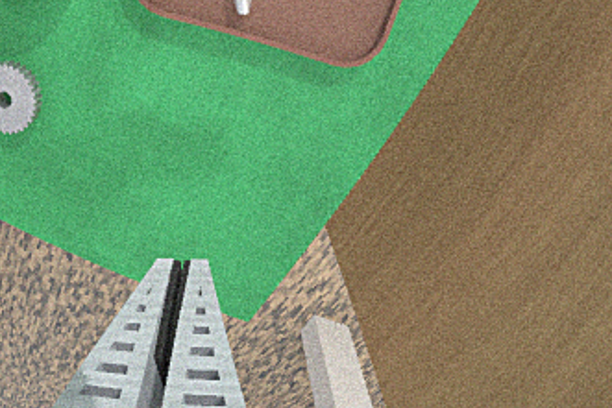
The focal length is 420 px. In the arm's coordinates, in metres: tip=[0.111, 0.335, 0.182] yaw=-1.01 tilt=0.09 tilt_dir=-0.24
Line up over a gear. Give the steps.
Gear: at (0, 106)
Where the gripper would land: (210, 79)
Gap right in the picture ≈ -0.149 m
Gap up in the picture ≈ -0.007 m
Picture right, in the arm's axes = (cos(yaw), sin(yaw)) = (cos(-1.01), sin(-1.01)) = (0.532, -0.847)
Picture up, in the arm's axes = (-sin(yaw), cos(yaw)) = (0.847, 0.532)
Move = gap right × picture right + gap up × picture up = -0.149 × (0.532, -0.847) + (-0.007) × (0.847, 0.532) = (-0.085, 0.122) m
Target = tip + move = (0.111, 0.335) + (-0.085, 0.122) = (0.026, 0.457) m
Distance to move = √((-0.085)² + 0.122²) = 0.149 m
Lined up before the move (within 0.02 m)? 0.149 ≥ 0.02, so no
